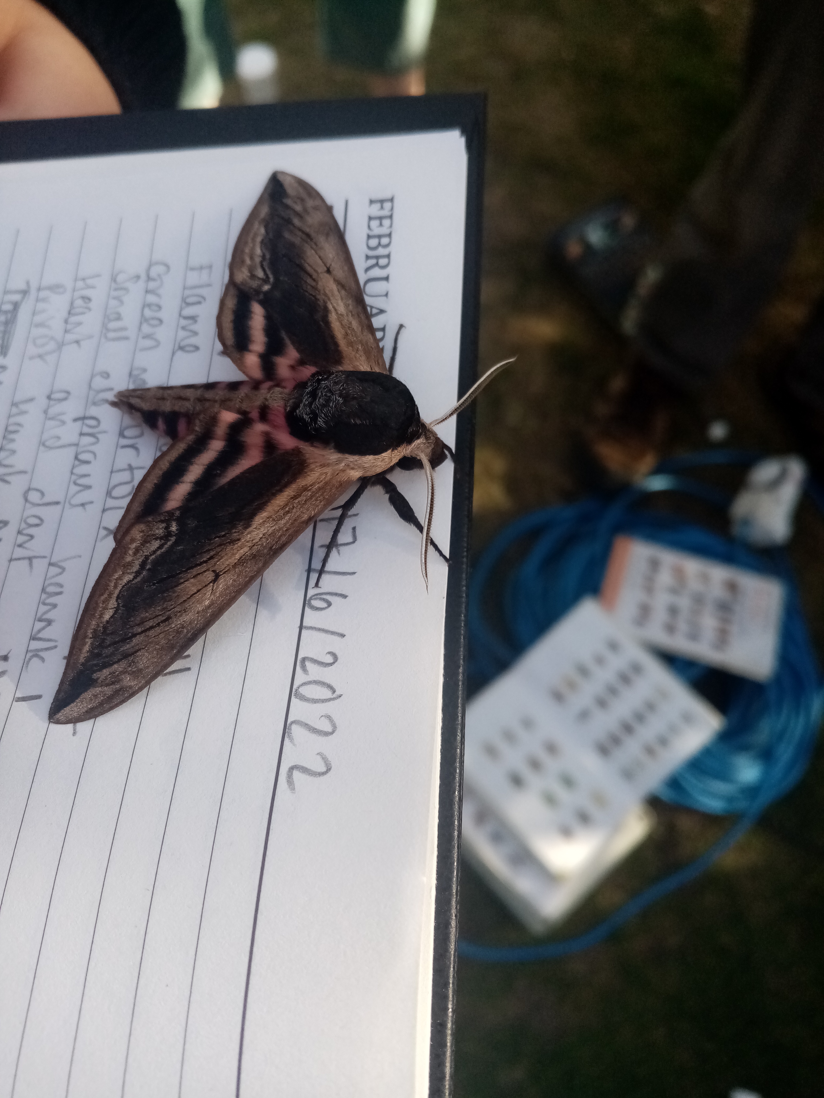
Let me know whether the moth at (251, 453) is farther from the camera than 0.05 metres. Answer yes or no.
Yes.

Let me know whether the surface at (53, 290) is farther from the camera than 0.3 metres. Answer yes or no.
No.

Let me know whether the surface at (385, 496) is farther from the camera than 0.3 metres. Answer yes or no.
No.

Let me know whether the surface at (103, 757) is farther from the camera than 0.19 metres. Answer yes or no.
No.

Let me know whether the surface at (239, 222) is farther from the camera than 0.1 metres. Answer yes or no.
Yes.

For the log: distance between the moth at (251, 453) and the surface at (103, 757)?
approx 0.050 metres

